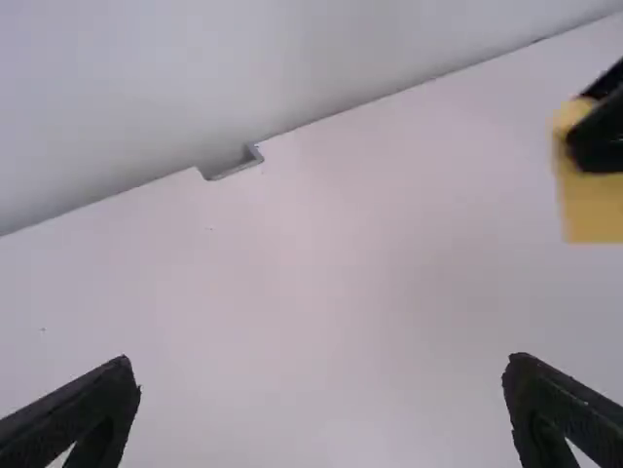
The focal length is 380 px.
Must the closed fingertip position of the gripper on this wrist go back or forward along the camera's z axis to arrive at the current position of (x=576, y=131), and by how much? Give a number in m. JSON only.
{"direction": "forward", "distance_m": 0.033}

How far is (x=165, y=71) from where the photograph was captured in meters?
0.339

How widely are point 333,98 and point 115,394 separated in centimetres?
44.5

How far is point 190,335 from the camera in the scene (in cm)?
28.4

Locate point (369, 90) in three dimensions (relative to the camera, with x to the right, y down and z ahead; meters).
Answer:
(0.065, -0.194, 0.498)

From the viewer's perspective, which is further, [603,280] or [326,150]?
[326,150]

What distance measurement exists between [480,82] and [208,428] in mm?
535

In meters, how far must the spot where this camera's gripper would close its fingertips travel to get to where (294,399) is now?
0.184

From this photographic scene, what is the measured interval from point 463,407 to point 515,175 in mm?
265

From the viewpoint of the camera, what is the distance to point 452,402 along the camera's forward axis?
0.869ft

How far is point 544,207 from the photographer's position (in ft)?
1.265

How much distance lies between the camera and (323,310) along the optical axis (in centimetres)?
30.3

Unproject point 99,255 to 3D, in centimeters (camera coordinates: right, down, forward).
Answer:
(-18.9, 1.6, 32.4)

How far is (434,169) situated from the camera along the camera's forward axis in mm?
413

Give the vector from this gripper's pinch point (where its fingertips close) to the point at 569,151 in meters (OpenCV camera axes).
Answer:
(0.087, -0.065, 0.037)

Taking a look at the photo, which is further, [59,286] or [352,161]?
[352,161]

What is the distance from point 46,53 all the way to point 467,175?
39.2 cm

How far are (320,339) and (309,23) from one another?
31.0 centimetres

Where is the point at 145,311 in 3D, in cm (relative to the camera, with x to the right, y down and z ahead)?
(-13.6, 5.7, 29.4)

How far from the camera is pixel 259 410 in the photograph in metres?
0.255

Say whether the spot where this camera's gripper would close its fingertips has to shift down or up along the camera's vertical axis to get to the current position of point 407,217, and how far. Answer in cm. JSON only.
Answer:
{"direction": "up", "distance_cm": 5.4}

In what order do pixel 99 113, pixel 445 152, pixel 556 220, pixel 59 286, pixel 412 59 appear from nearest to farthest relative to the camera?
1. pixel 59 286
2. pixel 99 113
3. pixel 556 220
4. pixel 445 152
5. pixel 412 59

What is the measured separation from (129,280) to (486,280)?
11.84 inches

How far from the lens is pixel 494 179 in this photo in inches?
16.03

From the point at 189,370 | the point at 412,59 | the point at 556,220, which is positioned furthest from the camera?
the point at 412,59

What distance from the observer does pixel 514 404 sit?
0.090 metres

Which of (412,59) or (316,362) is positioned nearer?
(316,362)
